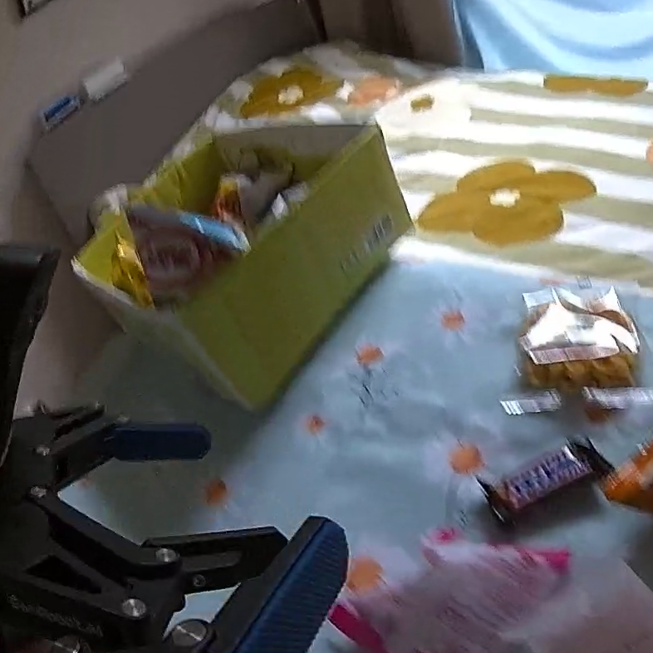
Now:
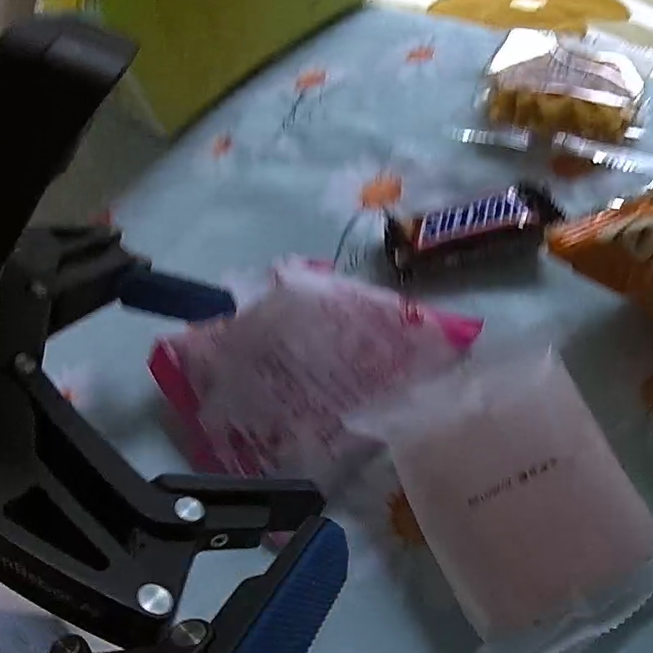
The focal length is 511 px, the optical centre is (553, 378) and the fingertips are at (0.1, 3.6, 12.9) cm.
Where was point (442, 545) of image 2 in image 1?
out of view
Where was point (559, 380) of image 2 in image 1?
[632, 581]
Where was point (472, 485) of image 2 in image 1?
out of view
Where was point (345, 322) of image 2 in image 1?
[489, 576]
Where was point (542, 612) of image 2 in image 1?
out of view
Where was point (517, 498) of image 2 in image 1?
out of view
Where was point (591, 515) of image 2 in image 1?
out of view
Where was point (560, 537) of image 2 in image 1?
out of view
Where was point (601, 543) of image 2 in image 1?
out of view
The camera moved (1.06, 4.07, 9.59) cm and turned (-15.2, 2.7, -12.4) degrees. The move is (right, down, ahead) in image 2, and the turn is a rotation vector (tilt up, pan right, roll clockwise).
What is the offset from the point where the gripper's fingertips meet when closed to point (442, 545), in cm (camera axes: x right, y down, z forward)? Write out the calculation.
Match in image 1: out of view, so can't triangulate
Depth by eye ~ 14.2 cm
Right of the camera ~ -3.3 cm
Down from the camera ~ 4.9 cm
Offset = (right, down, depth) - fingertips = (-3.3, 4.9, 14.2) - (0.1, 3.6, 12.9) = (-3.4, 1.3, 1.3) cm
Between the fingers? maybe
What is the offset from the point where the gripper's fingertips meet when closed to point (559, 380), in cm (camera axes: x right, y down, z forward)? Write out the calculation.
Match in image 1: (632, 581)
Lens distortion: too large to triangulate
Depth by eye ~ 16.0 cm
Right of the camera = (x - centre x) * depth / focal length = (559 - 553) * 16.0 / 511 = 0.2 cm
Down from the camera = (y - centre y) * depth / focal length = (380 - 378) * 16.0 / 511 = 0.1 cm
Offset = (right, down, depth) - fingertips = (0.2, 0.1, 16.0) - (0.1, 3.6, 12.9) = (0.1, -3.5, 3.1) cm
Between the fingers? no
